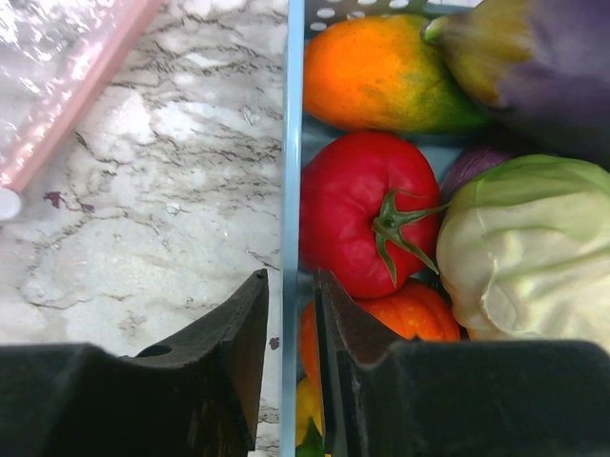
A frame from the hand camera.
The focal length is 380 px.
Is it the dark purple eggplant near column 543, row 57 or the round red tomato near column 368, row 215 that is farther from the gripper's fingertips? the dark purple eggplant
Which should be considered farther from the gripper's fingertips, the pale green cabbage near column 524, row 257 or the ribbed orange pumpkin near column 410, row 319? the pale green cabbage
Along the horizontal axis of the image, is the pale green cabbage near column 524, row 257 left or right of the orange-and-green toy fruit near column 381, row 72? right
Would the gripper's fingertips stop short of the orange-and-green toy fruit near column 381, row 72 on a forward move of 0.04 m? yes
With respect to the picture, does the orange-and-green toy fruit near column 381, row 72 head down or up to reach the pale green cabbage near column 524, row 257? down
